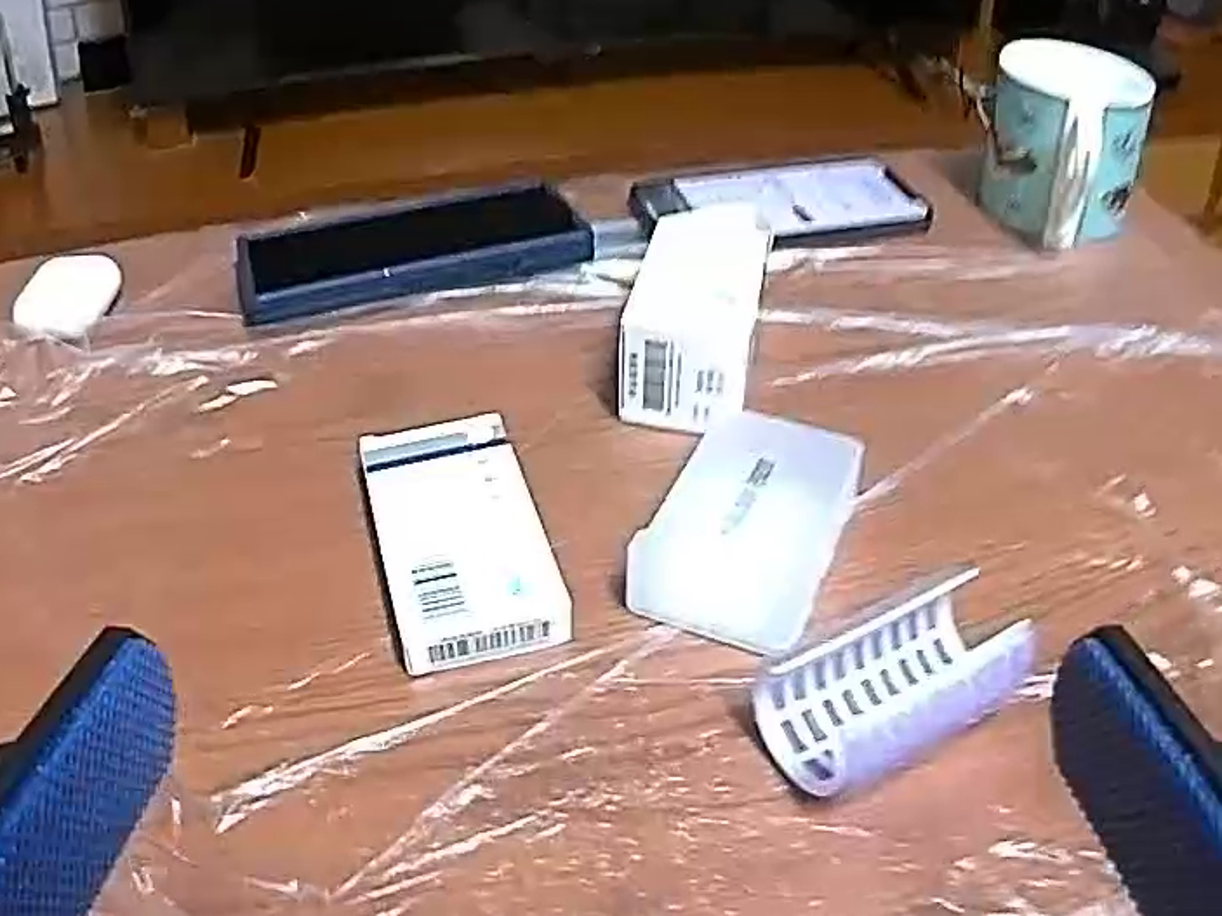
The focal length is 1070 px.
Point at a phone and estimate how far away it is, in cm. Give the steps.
Pixel: (438, 244)
Opposite edges: (237, 282), (579, 219)
Size in pixels = sqrt((579 - 237)**2 + (282 - 219)**2) = 348 px
Real size ~ 15.5 cm
Depth = focal length * real size / size in pixels = 1070 * 15.5 / 348 = 47.7 cm
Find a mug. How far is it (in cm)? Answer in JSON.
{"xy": [1066, 141], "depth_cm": 47.1}
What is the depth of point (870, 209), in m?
0.513
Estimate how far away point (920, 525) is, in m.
0.349
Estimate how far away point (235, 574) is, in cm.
32.7
